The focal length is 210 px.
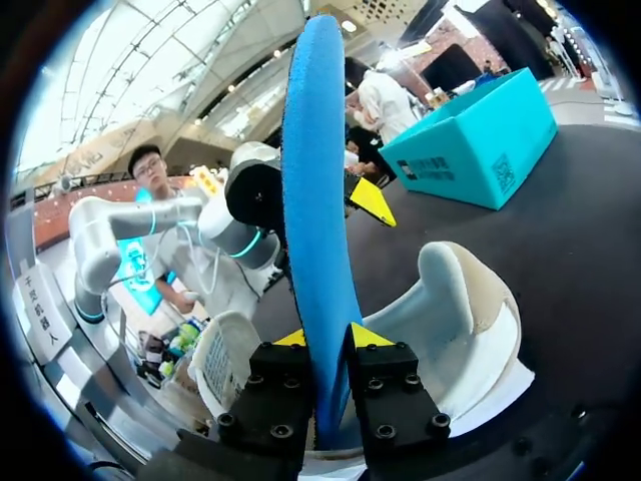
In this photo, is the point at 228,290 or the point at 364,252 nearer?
the point at 364,252

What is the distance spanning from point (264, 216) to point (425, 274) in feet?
0.571

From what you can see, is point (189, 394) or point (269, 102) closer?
point (189, 394)

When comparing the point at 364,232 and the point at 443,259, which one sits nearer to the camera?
the point at 443,259

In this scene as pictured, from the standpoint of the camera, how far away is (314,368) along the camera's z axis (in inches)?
3.03

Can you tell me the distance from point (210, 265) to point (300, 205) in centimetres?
89.3

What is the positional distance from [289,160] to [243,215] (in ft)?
0.539

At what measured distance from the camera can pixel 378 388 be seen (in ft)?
0.204

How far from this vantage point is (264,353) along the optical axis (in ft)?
0.246

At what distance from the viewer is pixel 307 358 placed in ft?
0.247

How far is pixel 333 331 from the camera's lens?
0.079 m

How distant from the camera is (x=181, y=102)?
10.681 ft

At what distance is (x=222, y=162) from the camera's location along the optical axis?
5612 mm

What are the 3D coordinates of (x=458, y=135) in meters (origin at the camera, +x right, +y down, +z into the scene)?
(0.156, -0.140, 0.206)

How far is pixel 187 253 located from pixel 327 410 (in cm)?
90.2

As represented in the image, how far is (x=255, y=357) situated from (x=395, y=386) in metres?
0.055

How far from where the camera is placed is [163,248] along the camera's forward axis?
0.692 m

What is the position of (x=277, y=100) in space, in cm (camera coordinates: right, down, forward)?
(-179.6, -461.9, 534.6)

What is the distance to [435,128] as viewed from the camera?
0.783ft

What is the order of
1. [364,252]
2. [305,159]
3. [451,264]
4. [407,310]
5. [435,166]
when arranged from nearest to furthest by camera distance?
[305,159]
[451,264]
[407,310]
[435,166]
[364,252]

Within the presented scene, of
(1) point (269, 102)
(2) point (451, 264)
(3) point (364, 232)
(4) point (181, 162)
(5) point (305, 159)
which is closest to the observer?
(5) point (305, 159)

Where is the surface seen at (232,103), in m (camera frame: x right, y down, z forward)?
(-2.962, -4.159, 4.574)

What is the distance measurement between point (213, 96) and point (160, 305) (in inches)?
210.07
